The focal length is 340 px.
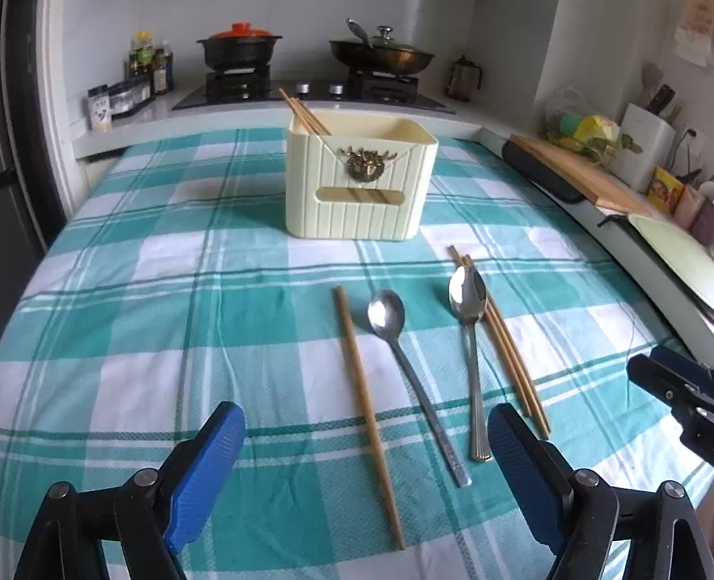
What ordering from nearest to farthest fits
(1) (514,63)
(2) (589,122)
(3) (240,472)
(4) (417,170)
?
(3) (240,472) → (4) (417,170) → (2) (589,122) → (1) (514,63)

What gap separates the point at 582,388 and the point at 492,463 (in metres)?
0.139

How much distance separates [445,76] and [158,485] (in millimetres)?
1515

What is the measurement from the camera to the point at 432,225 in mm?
452

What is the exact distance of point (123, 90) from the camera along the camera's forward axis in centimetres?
61.9

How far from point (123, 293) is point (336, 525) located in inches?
11.70

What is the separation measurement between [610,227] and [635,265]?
0.271ft

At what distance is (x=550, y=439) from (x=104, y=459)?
347 mm

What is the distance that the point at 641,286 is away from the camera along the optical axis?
405 millimetres

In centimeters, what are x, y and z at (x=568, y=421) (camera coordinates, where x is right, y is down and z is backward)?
(18.6, 11.2, -24.3)

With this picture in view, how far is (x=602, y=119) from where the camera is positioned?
0.677m

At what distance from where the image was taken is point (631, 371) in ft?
0.512

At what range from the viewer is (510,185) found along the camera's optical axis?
63.2 cm

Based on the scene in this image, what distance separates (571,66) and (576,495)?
47.52 inches

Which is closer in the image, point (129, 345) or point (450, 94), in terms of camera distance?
point (129, 345)

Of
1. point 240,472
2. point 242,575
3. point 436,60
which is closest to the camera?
point 242,575

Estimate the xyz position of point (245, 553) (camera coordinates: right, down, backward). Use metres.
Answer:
(-0.067, 0.154, -0.150)

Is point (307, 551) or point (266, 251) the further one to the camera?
point (266, 251)

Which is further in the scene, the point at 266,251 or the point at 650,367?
the point at 266,251

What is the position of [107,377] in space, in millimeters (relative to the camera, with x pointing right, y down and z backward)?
(-209, 68, -224)

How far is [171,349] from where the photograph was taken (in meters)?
0.257

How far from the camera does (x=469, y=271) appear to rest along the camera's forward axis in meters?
0.344

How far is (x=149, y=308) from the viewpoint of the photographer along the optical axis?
0.940ft
